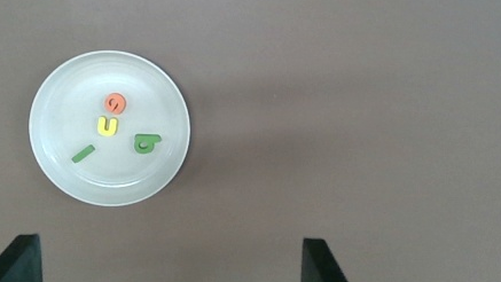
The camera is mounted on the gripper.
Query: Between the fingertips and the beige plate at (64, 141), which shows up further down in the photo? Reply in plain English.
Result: The fingertips are further down in the photo.
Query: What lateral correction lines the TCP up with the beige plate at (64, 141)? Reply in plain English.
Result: The sideways correction needed to align the end effector with the beige plate at (64, 141) is 0.165m to the left.
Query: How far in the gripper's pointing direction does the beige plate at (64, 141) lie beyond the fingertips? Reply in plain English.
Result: Along the tool axis, the beige plate at (64, 141) sits beyond the tool tip by 0.403m.
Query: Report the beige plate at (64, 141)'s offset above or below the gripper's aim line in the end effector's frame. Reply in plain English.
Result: The gripper's vertical error to the beige plate at (64, 141), expressed in its own frame, is 0.059m down.
